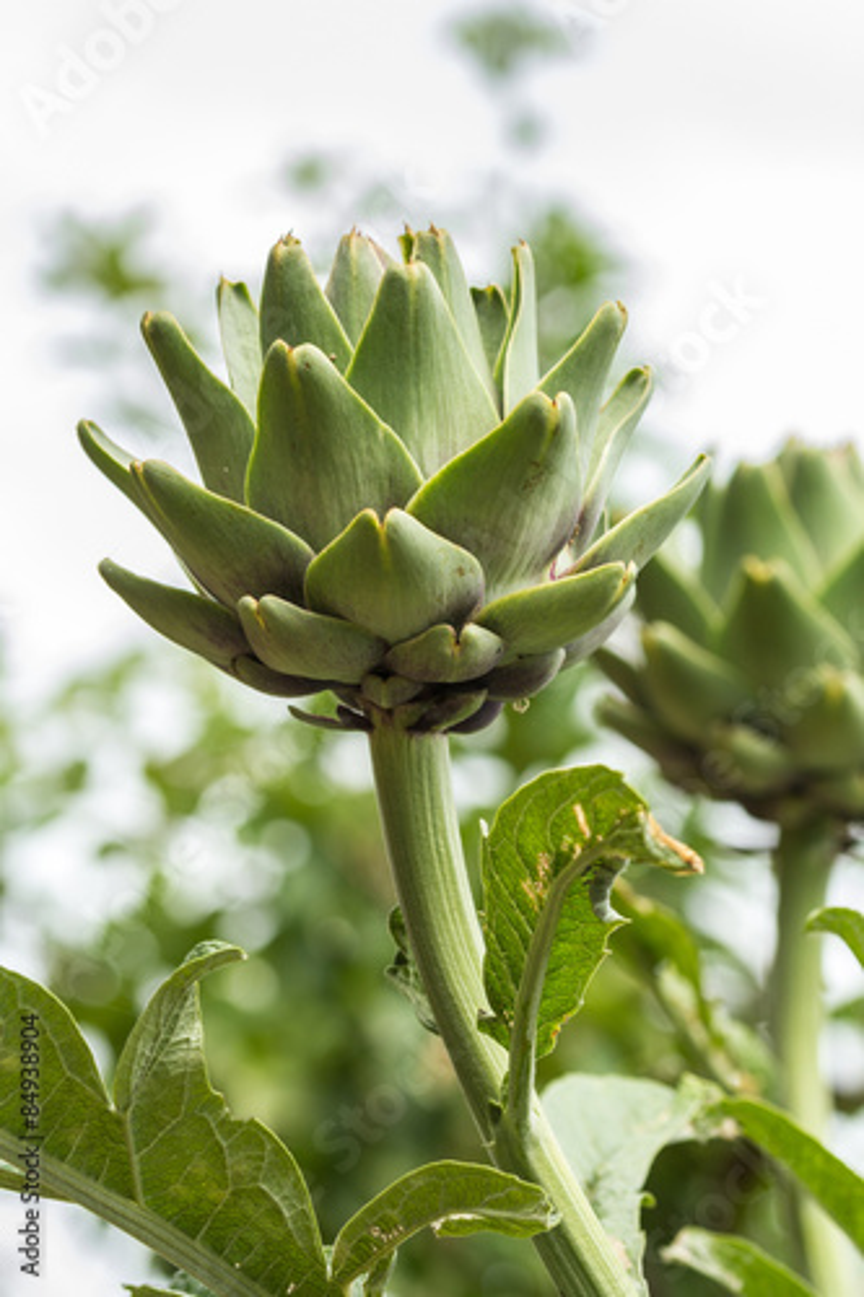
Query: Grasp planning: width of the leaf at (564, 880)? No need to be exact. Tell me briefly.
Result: The span of the leaf at (564, 880) from edge to edge is 0.04 m.
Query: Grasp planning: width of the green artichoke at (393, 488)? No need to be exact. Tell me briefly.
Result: The span of the green artichoke at (393, 488) from edge to edge is 0.11 m.
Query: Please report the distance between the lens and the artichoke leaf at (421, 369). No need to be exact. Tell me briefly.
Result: Measured from the camera, the artichoke leaf at (421, 369) is 0.42 m away.
